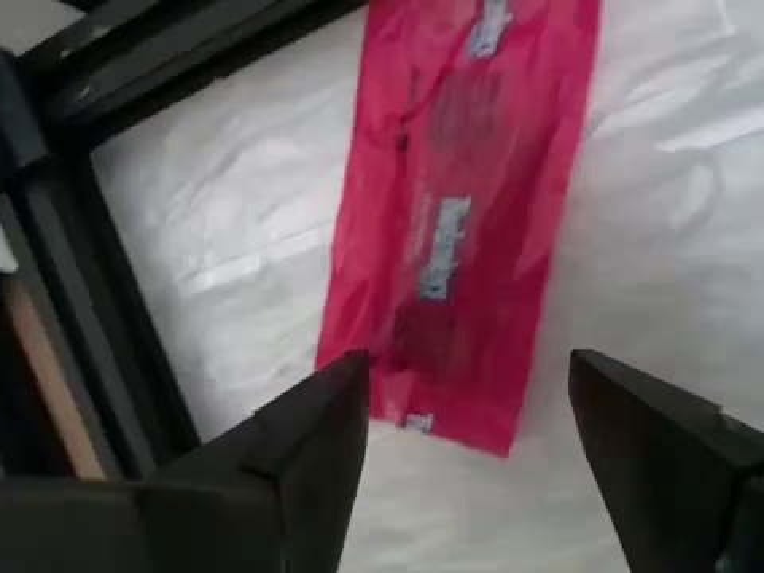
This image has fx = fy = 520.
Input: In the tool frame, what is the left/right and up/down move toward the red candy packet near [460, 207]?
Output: left 0.1 cm, then up 3.2 cm
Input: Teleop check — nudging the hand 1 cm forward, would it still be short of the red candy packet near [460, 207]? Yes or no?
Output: yes
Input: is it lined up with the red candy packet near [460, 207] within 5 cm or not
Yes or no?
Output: yes
